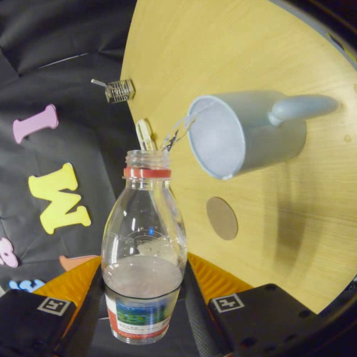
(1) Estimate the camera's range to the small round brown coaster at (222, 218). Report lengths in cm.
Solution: around 37.0 cm
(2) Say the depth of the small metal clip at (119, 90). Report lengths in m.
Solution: around 0.573 m
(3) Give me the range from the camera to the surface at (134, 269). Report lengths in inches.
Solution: around 3.6 in
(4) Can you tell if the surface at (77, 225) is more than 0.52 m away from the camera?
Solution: yes
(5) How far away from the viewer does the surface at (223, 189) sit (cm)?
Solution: around 33.6 cm
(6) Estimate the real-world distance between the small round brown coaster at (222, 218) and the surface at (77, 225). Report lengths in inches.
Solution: around 29.6 in
